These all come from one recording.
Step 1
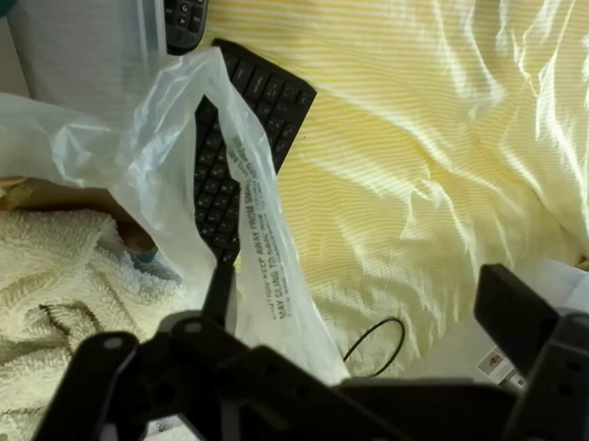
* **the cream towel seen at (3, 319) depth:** 18.3 cm
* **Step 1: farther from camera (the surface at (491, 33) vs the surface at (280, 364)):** the surface at (491, 33)
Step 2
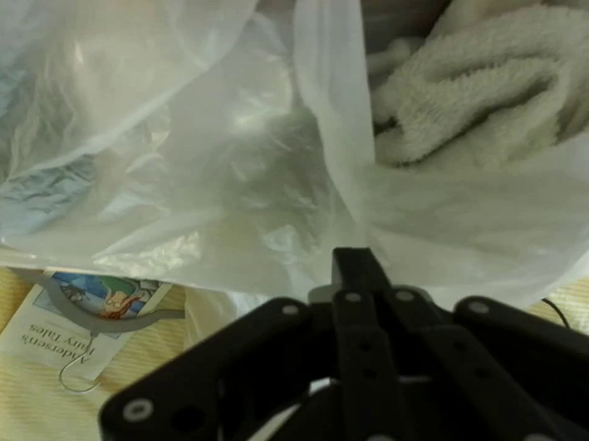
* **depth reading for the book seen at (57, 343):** 51.8 cm
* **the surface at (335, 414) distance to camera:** 8.7 cm
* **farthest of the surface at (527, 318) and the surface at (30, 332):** the surface at (30, 332)
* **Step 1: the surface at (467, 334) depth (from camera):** 90.3 cm
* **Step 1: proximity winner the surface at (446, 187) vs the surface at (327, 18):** the surface at (327, 18)
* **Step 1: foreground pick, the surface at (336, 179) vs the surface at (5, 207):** the surface at (5, 207)
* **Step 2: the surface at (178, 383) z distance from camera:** 9.1 cm
